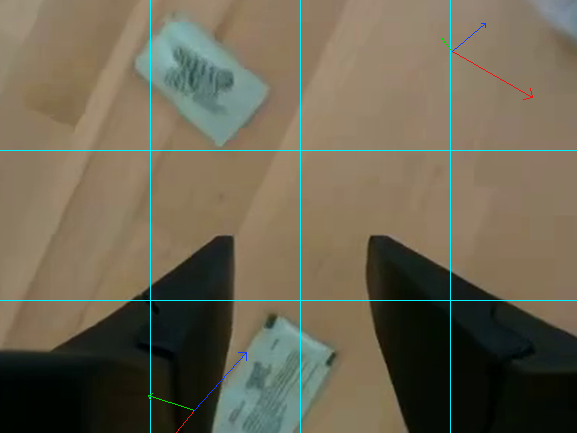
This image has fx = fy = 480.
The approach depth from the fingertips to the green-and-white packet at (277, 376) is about 6.3 centimetres.
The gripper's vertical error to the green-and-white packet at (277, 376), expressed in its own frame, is 9.3 centimetres down.
